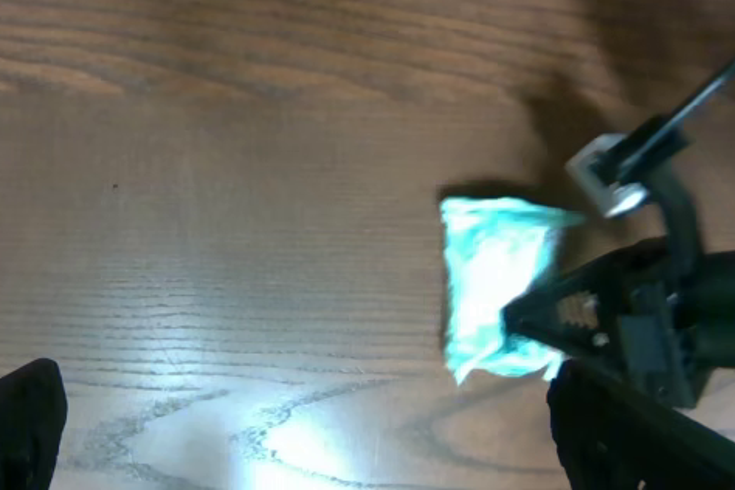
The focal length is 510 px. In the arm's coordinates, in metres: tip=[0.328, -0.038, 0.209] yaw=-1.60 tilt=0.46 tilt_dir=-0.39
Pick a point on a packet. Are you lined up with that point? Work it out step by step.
Packet: pixel (496, 287)
Spot straight below the gripper: (240, 256)
Gap right in the picture ≈ 0.167 m
Gap up in the picture ≈ -0.021 m
Picture right, in the arm's axes = (cos(yaw), sin(yaw)) = (cos(-1.60), sin(-1.60)) = (-0.029, -1.000)
Picture up, in the arm's axes = (-sin(yaw), cos(yaw)) = (1.000, -0.029)
Move = gap right · picture right + gap up · picture up = 0.167 · (-0.029, -1.000) + (-0.021) · (1.000, -0.029) = (-0.026, -0.166) m
Goal = tip + move = (0.328, -0.038) + (-0.026, -0.166) = (0.302, -0.204) m
Length of the move = √((-0.026)² + (-0.166)²) = 0.168 m
Lined up (within 0.02 m)? 0.168 ≥ 0.02, so no
